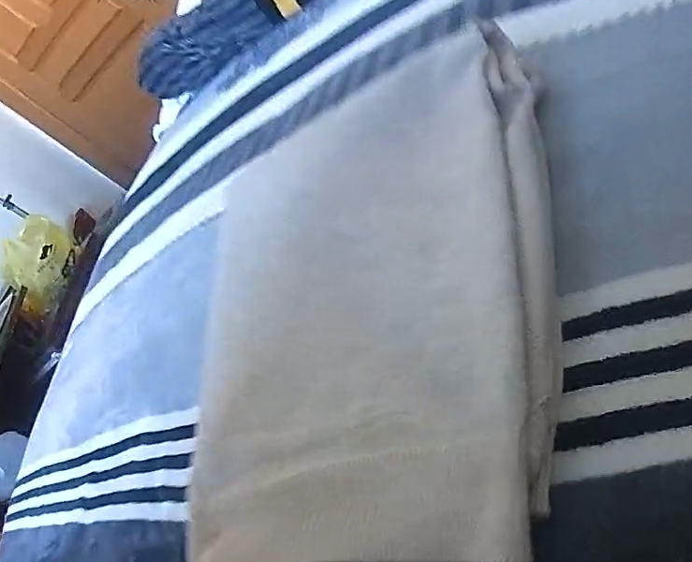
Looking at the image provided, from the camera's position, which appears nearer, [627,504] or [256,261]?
[627,504]

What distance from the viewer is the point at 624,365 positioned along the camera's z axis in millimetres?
209

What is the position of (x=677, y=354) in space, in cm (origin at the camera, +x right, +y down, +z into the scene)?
(12.8, 2.3, 19.6)

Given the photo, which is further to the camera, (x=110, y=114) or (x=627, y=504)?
(x=110, y=114)

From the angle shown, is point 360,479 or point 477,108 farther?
point 477,108

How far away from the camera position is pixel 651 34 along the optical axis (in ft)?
1.074

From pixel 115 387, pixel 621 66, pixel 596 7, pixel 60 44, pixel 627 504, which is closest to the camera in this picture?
pixel 627 504

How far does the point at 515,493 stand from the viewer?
17.8cm

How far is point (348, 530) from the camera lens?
21.7cm

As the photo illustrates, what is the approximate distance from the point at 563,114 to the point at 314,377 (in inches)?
8.45

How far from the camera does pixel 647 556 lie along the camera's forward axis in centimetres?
16.6

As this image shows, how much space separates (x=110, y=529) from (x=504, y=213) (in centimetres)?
37.7

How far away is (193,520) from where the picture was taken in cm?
29.5

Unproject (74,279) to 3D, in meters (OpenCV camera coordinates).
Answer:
(-0.908, -0.057, 1.786)

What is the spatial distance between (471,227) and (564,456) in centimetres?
10.8

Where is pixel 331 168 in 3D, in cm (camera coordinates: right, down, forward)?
(-1.1, -7.1, 35.7)

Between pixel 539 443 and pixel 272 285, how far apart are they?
20.1cm

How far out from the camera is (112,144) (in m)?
2.628

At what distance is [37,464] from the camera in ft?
2.145

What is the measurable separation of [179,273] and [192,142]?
1.458 feet

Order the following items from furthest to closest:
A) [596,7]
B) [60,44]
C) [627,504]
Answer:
[60,44]
[596,7]
[627,504]

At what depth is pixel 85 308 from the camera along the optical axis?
88.4 cm

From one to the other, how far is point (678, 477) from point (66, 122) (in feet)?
9.574
